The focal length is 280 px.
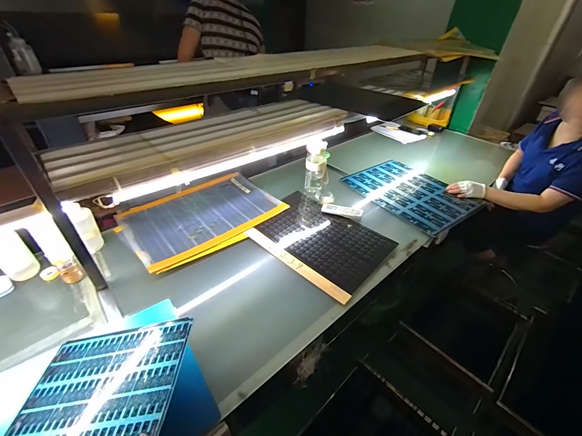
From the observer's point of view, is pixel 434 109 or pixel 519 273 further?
pixel 434 109

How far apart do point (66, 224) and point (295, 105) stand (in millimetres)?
973

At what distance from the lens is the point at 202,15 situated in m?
1.51

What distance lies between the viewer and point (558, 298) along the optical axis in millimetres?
1486

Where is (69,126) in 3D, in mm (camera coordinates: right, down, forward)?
(-1261, -520, 1585)

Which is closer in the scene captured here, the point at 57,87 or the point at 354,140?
the point at 57,87

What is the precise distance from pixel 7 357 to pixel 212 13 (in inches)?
66.62

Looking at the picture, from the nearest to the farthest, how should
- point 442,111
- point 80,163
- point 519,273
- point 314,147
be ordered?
point 80,163 < point 314,147 < point 519,273 < point 442,111

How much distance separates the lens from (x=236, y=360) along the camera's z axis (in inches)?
26.66

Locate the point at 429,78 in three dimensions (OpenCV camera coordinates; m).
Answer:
(1.051, -1.063, 2.116)

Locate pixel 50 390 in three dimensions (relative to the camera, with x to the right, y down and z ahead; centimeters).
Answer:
(-52.1, 37.3, 60.1)

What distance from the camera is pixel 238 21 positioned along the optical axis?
5.149 ft

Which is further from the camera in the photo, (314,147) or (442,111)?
(442,111)

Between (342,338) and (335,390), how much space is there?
23.1cm

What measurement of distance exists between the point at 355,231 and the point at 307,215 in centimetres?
20.9

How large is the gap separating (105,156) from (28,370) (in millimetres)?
713

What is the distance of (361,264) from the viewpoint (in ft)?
3.05

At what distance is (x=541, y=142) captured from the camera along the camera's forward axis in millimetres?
1312

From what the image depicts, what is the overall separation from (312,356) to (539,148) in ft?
4.76

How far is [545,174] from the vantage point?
4.049 ft

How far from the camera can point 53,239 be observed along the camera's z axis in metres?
0.89

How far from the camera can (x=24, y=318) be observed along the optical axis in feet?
2.61

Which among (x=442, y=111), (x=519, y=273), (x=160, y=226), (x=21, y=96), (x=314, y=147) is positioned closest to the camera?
(x=21, y=96)
